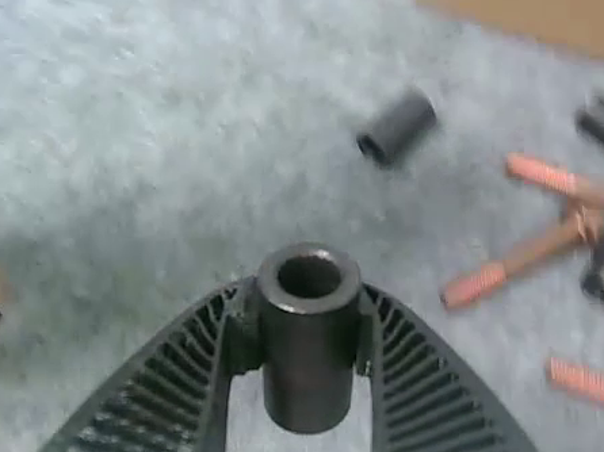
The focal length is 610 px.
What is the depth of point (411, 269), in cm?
25.1
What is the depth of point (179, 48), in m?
0.30
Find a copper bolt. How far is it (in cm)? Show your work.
Position in the image: (583, 225)
Edge pixels: (441, 296), (602, 215)
Size in the image = √((602 - 441)² + (296 - 215)²) = 180 px
Real size ≈ 7.4 cm
Depth = focal length · real size / size in the image = 610 · 7.4 / 180 = 25.1 cm
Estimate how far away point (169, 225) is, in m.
0.25
